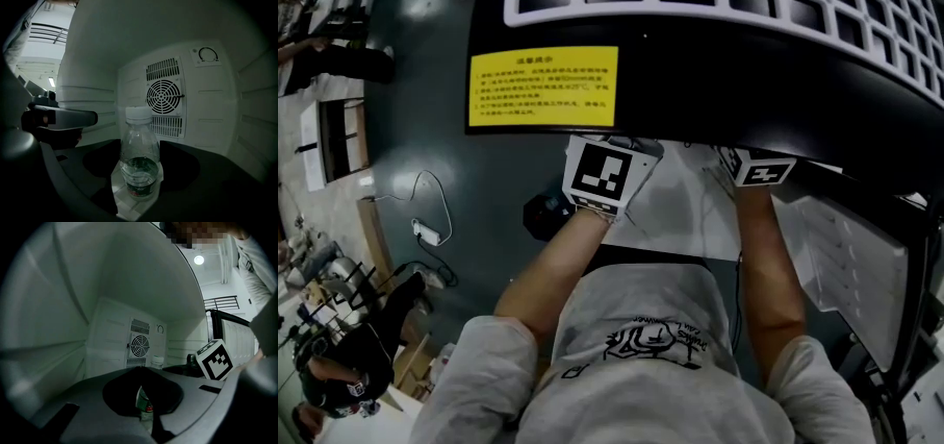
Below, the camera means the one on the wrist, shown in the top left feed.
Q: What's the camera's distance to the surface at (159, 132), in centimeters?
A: 15.9
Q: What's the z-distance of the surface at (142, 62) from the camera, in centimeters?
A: 17.8
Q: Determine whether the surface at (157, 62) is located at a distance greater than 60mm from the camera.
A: Yes
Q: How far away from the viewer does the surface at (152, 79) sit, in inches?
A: 6.4
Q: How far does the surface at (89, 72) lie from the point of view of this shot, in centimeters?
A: 15.6
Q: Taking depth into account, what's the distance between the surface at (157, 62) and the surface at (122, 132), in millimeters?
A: 261
